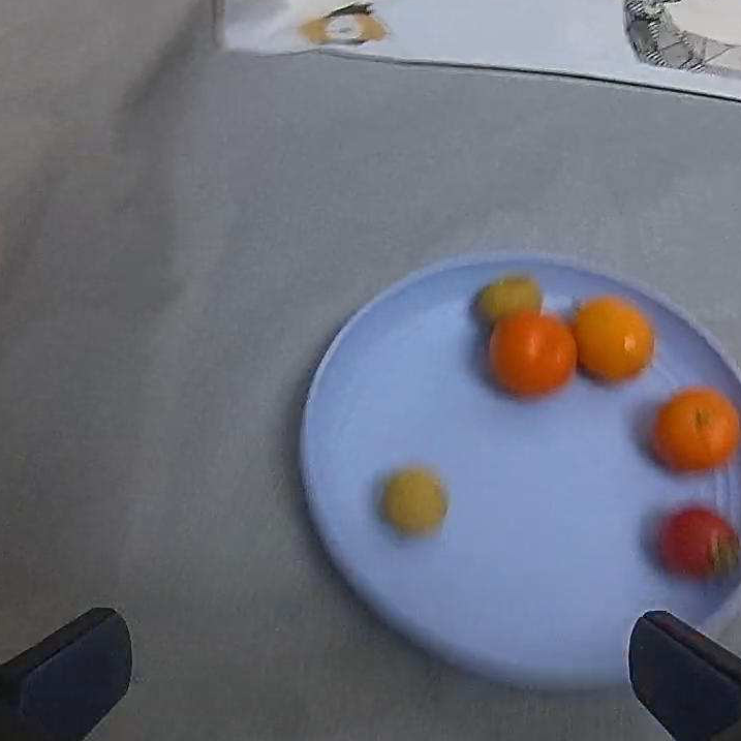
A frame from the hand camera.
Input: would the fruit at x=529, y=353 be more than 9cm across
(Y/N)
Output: N
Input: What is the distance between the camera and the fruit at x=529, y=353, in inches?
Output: 12.5in
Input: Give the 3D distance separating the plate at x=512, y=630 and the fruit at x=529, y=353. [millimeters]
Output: 114mm
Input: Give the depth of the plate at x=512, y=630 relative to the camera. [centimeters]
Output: 27.8cm
